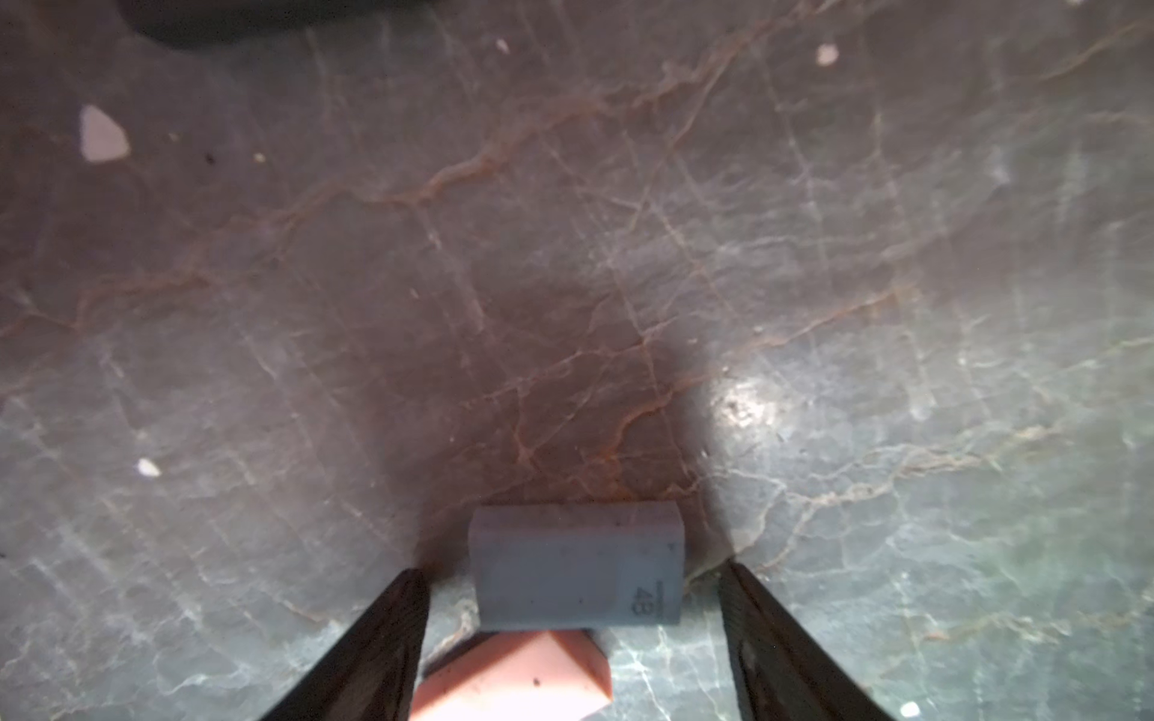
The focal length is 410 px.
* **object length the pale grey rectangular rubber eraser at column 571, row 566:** 4 cm
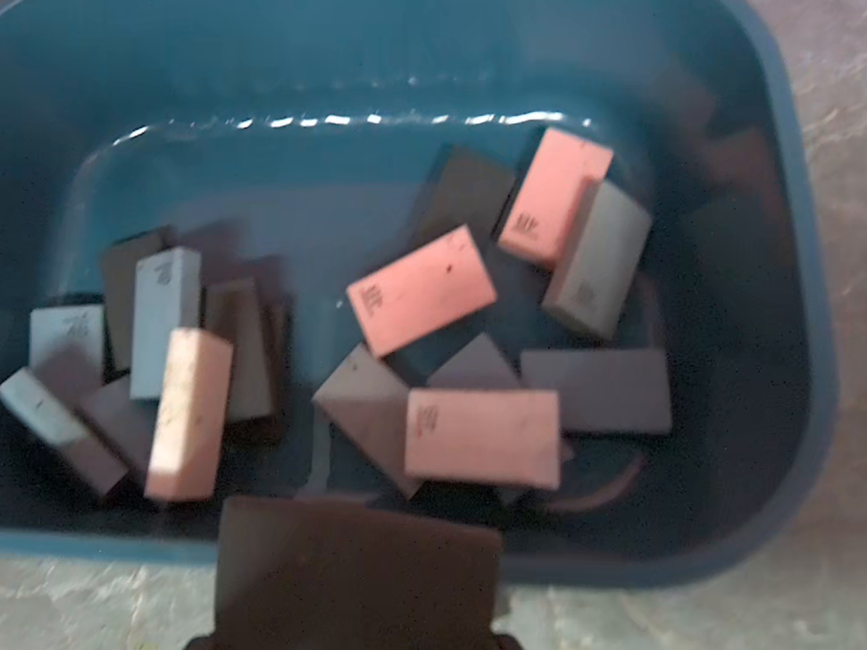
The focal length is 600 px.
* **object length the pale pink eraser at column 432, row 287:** 4 cm
